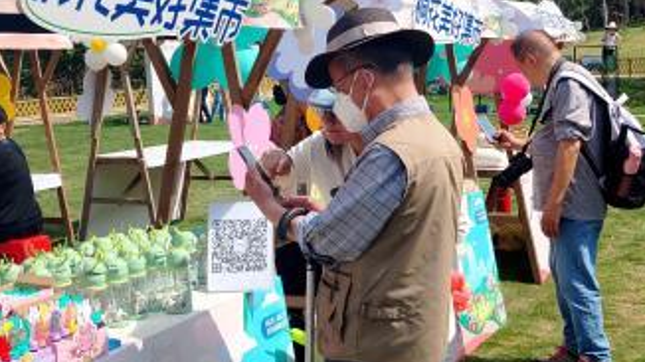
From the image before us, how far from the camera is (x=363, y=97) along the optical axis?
2.42m

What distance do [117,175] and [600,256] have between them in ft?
15.0

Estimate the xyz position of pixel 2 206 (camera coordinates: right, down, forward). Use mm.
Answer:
(-1939, 150, 5287)

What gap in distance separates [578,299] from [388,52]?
2.44 m

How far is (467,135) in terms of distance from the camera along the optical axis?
5.05 meters

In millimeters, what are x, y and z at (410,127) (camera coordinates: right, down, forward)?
(241, -148, 2357)

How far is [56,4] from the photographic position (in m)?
2.74

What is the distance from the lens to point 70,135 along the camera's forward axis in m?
19.0

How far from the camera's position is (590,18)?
58.2 meters

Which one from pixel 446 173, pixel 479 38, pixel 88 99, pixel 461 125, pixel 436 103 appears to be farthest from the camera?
pixel 436 103

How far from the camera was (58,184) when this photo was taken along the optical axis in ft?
27.0

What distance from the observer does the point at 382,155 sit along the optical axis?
2280mm

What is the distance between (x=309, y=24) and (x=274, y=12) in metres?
0.29

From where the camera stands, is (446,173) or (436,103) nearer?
(446,173)

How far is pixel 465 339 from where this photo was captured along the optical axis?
16.1ft

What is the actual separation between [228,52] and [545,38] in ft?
5.00

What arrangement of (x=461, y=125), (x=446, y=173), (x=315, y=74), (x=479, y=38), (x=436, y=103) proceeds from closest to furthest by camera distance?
(x=446, y=173) → (x=315, y=74) → (x=461, y=125) → (x=479, y=38) → (x=436, y=103)

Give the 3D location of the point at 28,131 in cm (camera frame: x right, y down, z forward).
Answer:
(-698, -119, 2054)

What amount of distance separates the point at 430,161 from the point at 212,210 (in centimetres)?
122

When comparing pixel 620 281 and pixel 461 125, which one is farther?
pixel 620 281

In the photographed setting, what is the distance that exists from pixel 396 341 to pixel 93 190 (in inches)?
254

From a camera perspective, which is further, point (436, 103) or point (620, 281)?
point (436, 103)

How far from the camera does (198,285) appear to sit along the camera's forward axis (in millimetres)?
3530
